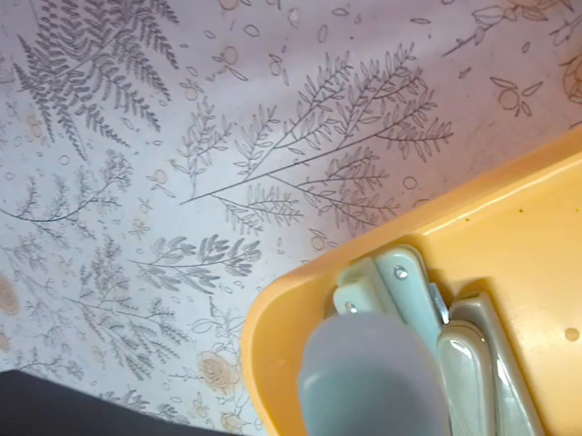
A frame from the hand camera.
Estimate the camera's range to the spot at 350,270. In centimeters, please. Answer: 22.3 centimeters.
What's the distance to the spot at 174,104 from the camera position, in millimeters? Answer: 286 millimeters.
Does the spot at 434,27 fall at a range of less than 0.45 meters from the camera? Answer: Yes.
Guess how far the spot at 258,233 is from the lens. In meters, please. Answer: 0.274 meters.
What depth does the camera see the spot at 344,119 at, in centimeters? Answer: 22.4 centimeters.
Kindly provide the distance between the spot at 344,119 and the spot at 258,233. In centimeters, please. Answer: 8.1 centimeters.
